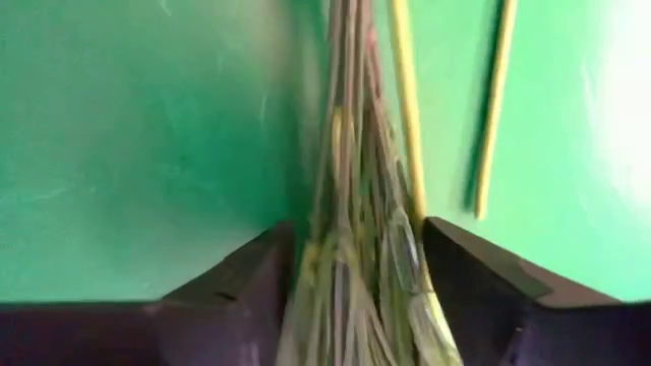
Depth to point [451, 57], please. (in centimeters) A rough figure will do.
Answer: 11
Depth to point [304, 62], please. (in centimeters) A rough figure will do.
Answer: 10
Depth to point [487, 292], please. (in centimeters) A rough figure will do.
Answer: 7
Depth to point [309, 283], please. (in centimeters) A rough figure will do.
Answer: 10
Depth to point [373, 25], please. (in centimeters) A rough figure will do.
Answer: 10
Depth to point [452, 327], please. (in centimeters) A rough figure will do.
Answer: 9
